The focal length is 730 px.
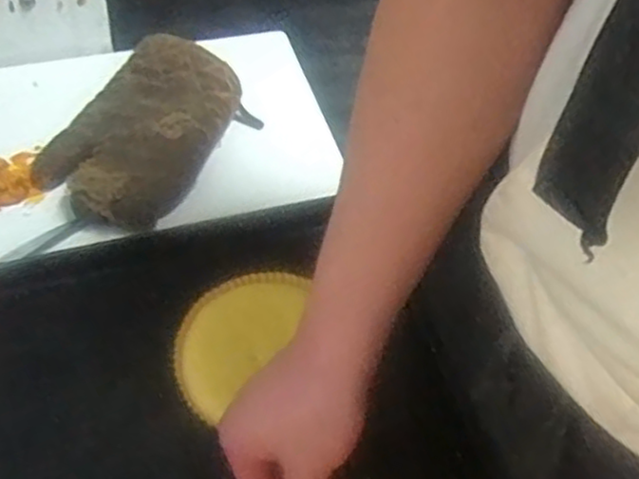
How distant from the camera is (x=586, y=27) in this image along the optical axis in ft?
1.039

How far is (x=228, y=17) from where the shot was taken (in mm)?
2630

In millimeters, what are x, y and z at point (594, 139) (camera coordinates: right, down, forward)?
(84, -31, 229)

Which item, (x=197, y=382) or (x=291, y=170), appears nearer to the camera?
(x=197, y=382)

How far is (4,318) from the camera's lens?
0.603m

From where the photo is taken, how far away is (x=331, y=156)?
0.977 metres

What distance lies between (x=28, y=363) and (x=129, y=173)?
19.5 centimetres

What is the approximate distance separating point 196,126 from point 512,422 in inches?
16.71

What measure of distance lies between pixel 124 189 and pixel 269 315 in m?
0.187

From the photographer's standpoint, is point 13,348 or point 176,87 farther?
point 176,87

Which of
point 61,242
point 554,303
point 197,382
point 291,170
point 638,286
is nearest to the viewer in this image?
point 638,286

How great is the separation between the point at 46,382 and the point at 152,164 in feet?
0.729

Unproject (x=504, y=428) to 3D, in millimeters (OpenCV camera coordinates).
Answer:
(113, 116, 460)

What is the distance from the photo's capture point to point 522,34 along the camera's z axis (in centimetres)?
36.8

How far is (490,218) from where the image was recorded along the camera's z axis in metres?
0.336

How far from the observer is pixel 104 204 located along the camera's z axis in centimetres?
66.2

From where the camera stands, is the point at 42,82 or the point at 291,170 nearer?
the point at 42,82

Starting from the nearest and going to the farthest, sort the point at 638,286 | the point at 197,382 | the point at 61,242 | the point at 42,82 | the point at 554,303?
the point at 638,286
the point at 554,303
the point at 197,382
the point at 61,242
the point at 42,82

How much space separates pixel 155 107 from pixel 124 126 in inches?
1.52

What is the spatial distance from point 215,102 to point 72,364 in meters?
0.302

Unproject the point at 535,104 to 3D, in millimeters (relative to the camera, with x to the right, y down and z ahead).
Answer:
(96, -60, 330)

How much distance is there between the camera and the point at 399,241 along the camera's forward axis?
40.2cm

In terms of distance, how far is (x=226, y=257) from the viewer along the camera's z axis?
0.669 metres
